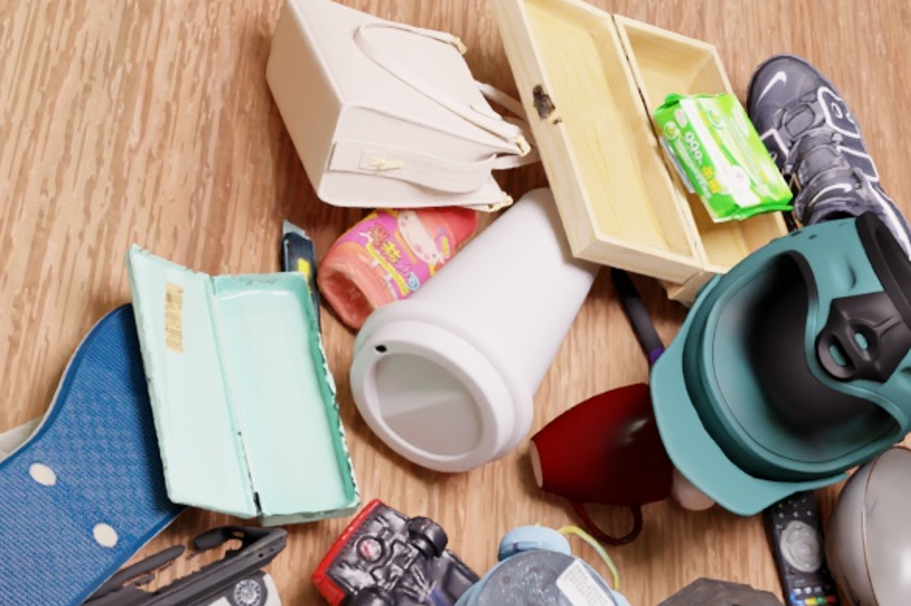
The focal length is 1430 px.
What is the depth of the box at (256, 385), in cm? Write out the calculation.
Edges: (130, 247), (353, 511)
Physical size across the view ≈ 22.3 cm
Size in pixels = √((353 - 130)² + (511 - 247)²) = 346 px
Distance from the camera = focal length · physical size / size in pixels = 1430 · 22.3 / 346 = 92.2 cm
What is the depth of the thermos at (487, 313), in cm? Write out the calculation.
Edges: (374, 434), (594, 265)
Physical size across the view ≈ 19.7 cm
Size in pixels = √((594 - 374)² + (434 - 265)²) = 277 px
Distance from the camera = focal length · physical size / size in pixels = 1430 · 19.7 / 277 = 101.7 cm
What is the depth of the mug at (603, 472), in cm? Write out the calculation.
Edges: (586, 399), (630, 543)
Physical size across the view ≈ 10.8 cm
Size in pixels = √((630 - 586)² + (543 - 399)²) = 151 px
Distance from the camera = focal length · physical size / size in pixels = 1430 · 10.8 / 151 = 102.3 cm
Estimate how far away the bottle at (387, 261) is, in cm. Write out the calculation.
Edges: (332, 311), (473, 210)
Physical size across the view ≈ 12.7 cm
Size in pixels = √((473 - 332)² + (311 - 210)²) = 173 px
Distance from the camera = focal length · physical size / size in pixels = 1430 · 12.7 / 173 = 105.0 cm
